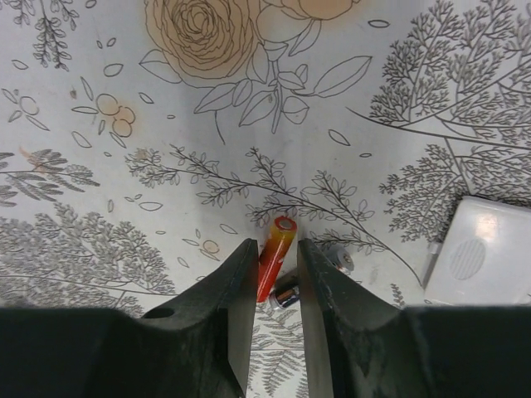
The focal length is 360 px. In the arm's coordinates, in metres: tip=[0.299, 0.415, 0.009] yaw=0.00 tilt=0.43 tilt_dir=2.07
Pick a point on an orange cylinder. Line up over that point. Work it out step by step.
Orange cylinder: at (282, 231)
Going straight down, the gripper lands at: (277, 247)
Error right in the image ~ 0.002 m
Error up in the image ~ 0.007 m
Image right, in the arm's axes = (cos(yaw), sin(yaw)) = (cos(0.00), sin(0.00)) = (1.000, 0.000)
Image up, in the arm's axes = (-sin(yaw), cos(yaw)) = (0.000, 1.000)
Move = error right * image right + error up * image up = 0.002 * (1.000, 0.000) + 0.007 * (0.000, 1.000) = (0.002, 0.007) m
Target = tip + move = (0.299, 0.415) + (0.002, 0.007) = (0.301, 0.422) m
Distance to move = sqrt(0.002**2 + 0.007**2) = 0.007 m
Lined up before the move (within 0.02 m)? 0.007 < 0.02, so yes
